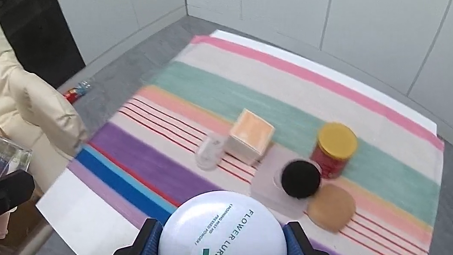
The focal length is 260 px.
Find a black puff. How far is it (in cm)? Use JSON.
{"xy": [300, 179], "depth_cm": 31.8}
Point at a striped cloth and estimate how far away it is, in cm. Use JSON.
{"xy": [369, 110], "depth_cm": 42.5}
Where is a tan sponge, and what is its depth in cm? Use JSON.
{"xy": [331, 208], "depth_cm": 31.6}
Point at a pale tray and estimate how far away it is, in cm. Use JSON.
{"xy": [272, 190], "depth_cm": 32.7}
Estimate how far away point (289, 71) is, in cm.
48.6
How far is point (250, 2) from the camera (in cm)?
116.7
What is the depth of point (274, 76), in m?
0.48
